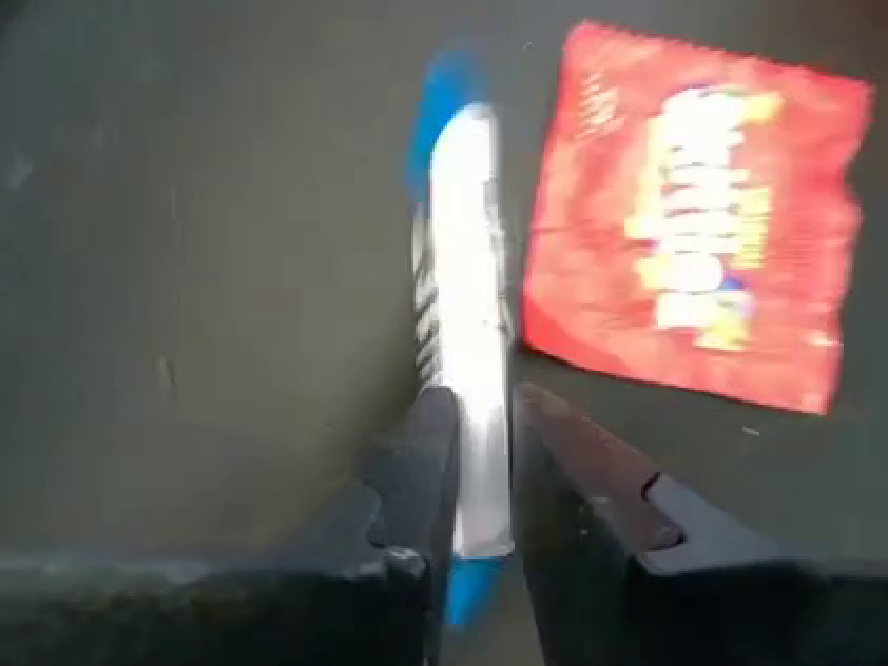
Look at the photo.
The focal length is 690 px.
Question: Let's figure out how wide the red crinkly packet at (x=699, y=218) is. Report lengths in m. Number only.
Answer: 0.078

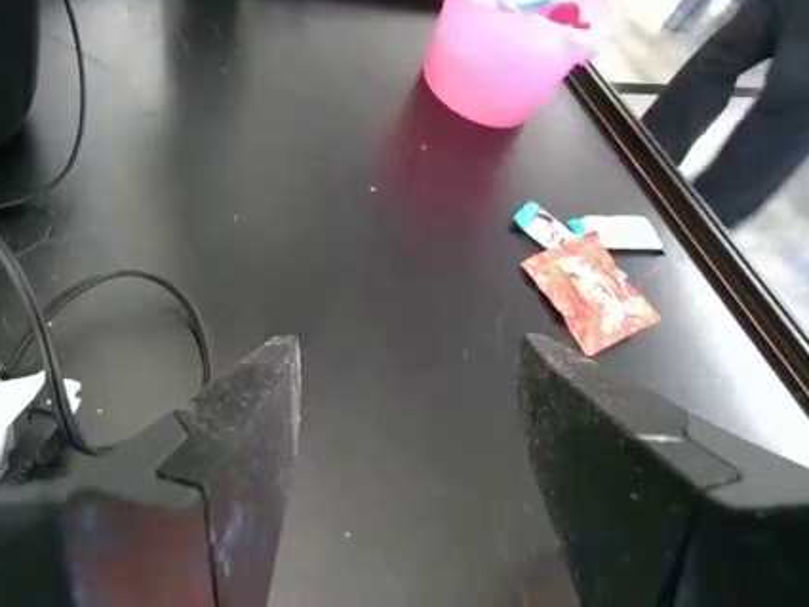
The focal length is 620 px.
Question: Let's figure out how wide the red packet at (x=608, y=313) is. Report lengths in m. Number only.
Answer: 0.080

